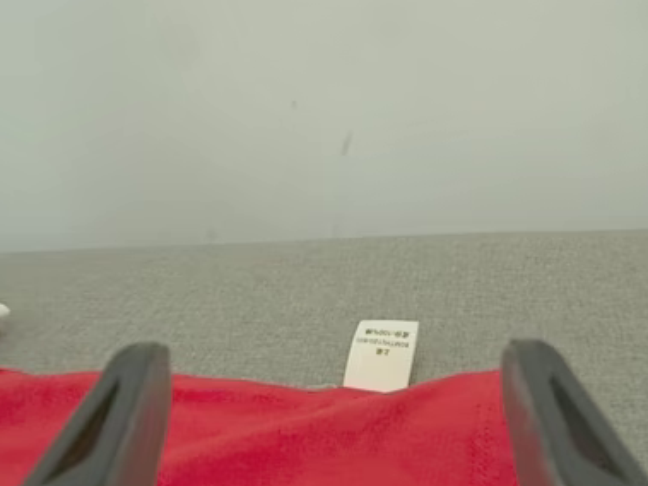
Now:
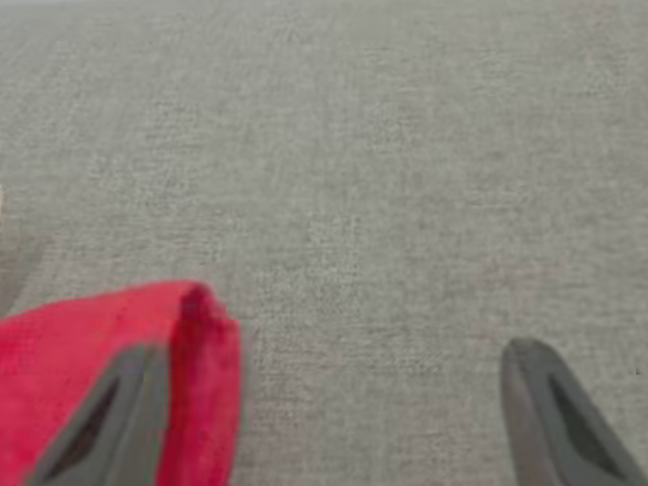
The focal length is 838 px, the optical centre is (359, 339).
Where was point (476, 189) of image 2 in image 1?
out of view
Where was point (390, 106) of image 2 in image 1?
[609, 299]
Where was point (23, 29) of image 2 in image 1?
[368, 251]
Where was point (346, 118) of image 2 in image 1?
[583, 304]
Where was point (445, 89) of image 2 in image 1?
[642, 291]
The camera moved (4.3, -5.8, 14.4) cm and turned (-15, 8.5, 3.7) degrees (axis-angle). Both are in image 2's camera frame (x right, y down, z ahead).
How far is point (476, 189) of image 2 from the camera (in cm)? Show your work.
In image 1: out of view, so can't triangulate
Estimated depth ≈ 18.7 cm
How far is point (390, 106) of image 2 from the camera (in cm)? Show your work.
In image 1: (609, 299)
Lens distortion: small
Corrected for the turn = (609, 299) rotated by (15, -8.5, -3.7) degrees = (477, 63)
Shift in x = 477 - 390 = 87 px
Pixels from centre = 477 - 359 = 118 px
Depth = (focal length · move right - pixels from centre · move ahead) / shift = (838 · 4.3 - 118 · 14.4) / 87 = (3603.4 - 1699.2) / 87 = 1904.2 / 87 = 21.9 cm
